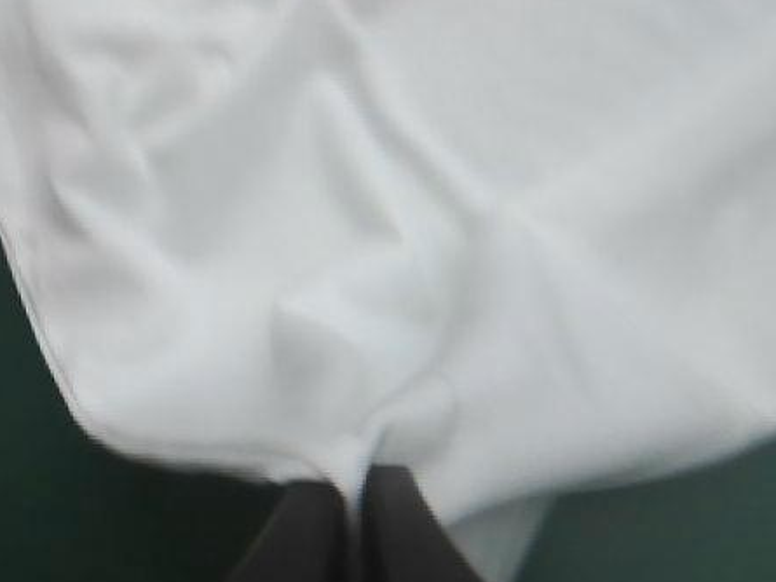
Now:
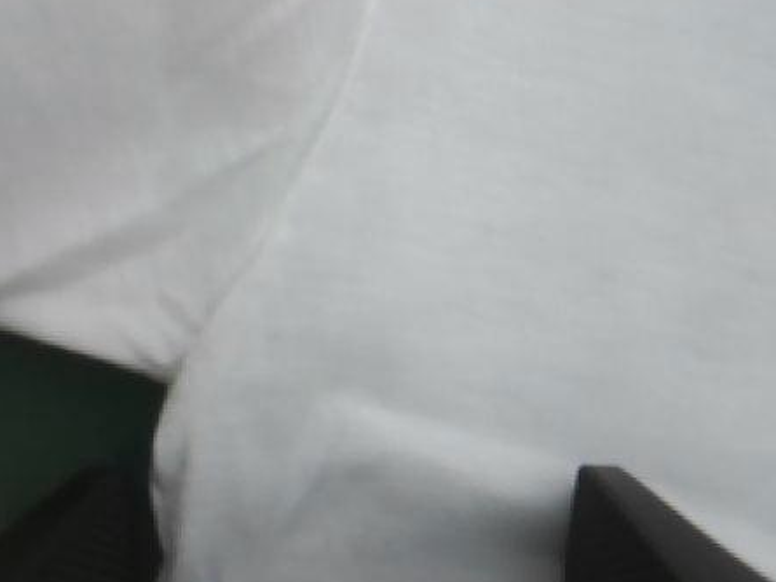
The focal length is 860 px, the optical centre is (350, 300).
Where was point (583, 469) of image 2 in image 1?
on the gripper
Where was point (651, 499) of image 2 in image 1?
on the gripper
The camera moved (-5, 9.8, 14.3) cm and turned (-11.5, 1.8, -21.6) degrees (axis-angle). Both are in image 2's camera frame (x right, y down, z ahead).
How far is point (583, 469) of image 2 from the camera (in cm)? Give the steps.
Same point in image 1: it moves with the camera, so can't triangulate
Estimated depth ≈ 11.6 cm
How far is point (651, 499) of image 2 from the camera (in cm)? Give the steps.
Same point in image 1: it moves with the camera, so can't triangulate
Estimated depth ≈ 10.5 cm
